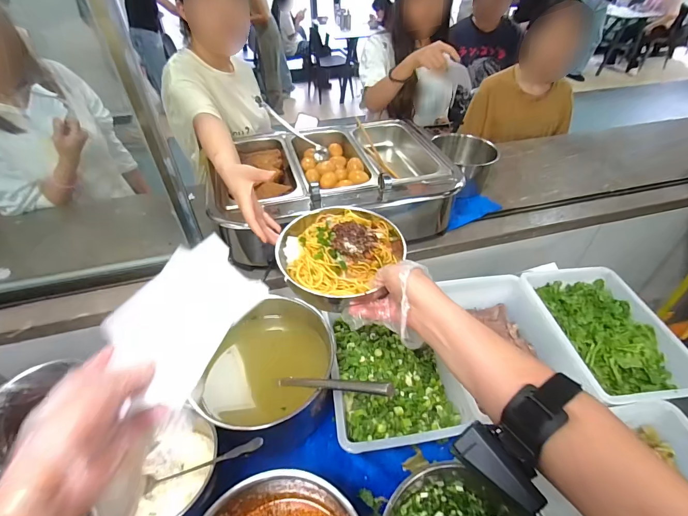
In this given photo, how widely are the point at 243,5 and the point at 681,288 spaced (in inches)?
63.09

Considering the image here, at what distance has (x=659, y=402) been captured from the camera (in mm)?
529

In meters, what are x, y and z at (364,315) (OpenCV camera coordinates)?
(0.025, 0.067, 0.418)

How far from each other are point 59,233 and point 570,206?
56.88 inches

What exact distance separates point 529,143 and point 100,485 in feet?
4.634

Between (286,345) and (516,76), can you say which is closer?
(286,345)

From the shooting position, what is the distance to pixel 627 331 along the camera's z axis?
639 mm

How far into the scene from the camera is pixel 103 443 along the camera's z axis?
24.1 cm

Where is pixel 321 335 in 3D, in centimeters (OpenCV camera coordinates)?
(-3.7, 12.6, 57.9)

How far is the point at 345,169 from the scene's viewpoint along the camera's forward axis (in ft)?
2.871

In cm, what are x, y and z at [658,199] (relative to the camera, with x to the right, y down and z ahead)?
(95.0, -17.7, 107.4)

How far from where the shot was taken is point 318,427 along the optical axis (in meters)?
0.551

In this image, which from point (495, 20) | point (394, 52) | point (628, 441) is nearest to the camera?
point (628, 441)

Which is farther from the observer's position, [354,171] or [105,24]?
[354,171]

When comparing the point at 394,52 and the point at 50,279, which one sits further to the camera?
the point at 394,52

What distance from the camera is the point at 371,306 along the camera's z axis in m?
0.431

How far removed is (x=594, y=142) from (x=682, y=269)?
63.9 centimetres

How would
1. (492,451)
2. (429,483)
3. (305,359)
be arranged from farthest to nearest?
(305,359) → (429,483) → (492,451)

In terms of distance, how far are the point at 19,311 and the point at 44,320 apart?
4.6cm

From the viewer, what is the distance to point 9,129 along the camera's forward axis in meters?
0.904

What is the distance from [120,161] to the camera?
1175mm

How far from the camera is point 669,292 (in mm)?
1205

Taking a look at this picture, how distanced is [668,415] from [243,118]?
1125 millimetres
